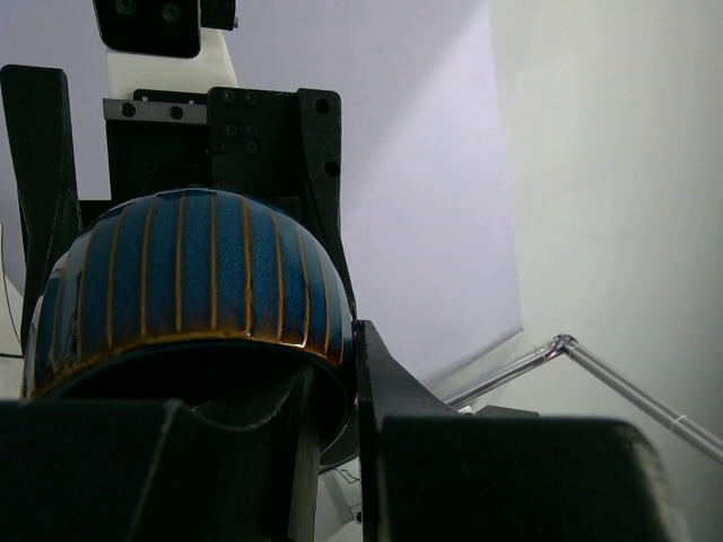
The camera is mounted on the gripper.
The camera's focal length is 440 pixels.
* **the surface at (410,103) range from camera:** 786 millimetres
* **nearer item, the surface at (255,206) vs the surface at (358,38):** The surface at (255,206)
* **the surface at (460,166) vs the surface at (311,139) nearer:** The surface at (311,139)
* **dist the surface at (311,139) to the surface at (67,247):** 106 millimetres
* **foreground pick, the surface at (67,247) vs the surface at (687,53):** The surface at (67,247)
